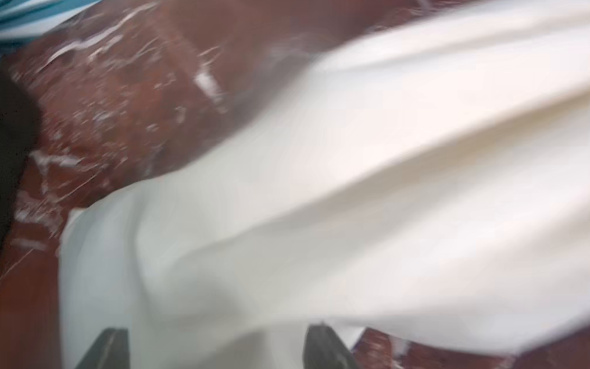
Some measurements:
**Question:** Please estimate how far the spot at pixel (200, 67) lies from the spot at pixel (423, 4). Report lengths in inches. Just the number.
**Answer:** 7.1

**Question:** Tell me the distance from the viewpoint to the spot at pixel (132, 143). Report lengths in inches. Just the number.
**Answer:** 11.4

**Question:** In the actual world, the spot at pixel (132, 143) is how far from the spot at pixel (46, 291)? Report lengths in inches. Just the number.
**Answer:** 4.5

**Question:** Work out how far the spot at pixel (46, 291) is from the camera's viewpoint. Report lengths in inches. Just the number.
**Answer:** 10.0

